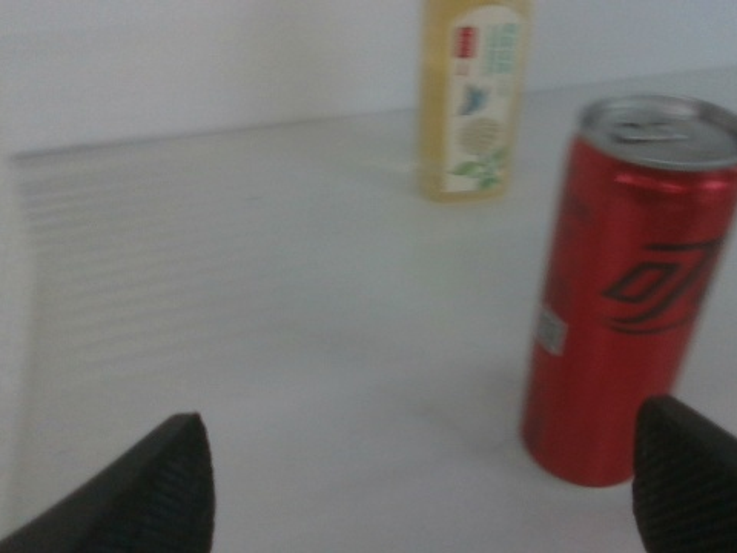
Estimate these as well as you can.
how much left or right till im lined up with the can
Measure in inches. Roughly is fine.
3 in right
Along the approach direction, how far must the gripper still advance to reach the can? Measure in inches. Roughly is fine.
4 in
